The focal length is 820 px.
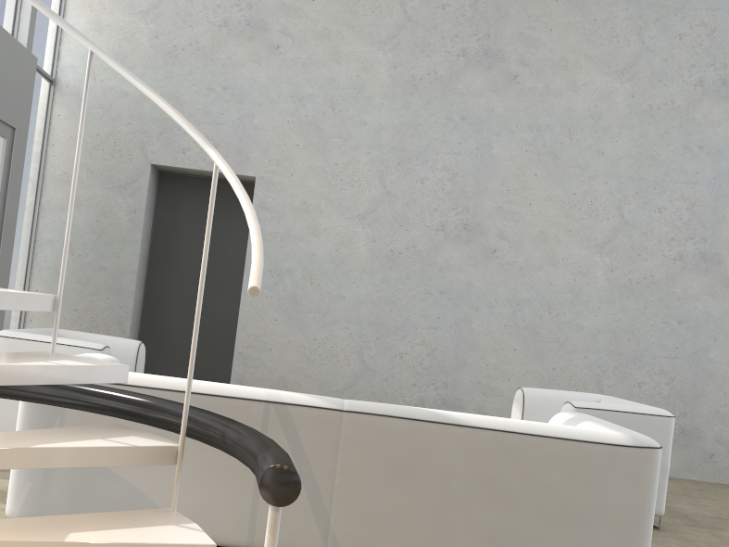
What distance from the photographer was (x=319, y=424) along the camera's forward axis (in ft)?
10.6

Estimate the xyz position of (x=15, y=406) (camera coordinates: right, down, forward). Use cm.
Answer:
(-199, 76, 456)

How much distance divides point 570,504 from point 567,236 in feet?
13.6

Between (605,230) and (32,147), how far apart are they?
15.9 feet

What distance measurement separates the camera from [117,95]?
6.93m

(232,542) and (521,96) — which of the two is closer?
(232,542)

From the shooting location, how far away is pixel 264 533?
3190 mm

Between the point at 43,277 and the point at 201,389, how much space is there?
419 centimetres

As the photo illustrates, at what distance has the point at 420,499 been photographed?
3232 millimetres

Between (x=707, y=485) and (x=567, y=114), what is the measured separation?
3.30 meters

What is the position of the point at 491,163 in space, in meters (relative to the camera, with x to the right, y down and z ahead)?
(1.08, -0.93, 7.10)

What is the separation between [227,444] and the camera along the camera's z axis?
7.72 feet

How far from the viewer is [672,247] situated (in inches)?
282

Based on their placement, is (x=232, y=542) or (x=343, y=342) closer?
(x=232, y=542)

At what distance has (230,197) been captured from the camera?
24.0 feet

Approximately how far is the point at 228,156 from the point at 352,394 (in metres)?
2.28

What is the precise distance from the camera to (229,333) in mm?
7256

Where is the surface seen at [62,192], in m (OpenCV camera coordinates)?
(-2.56, -0.69, 6.87)

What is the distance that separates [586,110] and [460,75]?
1.12 metres

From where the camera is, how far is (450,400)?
275 inches

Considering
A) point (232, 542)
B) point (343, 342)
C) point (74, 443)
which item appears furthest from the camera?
point (343, 342)

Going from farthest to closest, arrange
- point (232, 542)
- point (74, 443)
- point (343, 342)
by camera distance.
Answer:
point (343, 342) → point (232, 542) → point (74, 443)

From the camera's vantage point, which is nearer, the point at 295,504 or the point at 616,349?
the point at 295,504
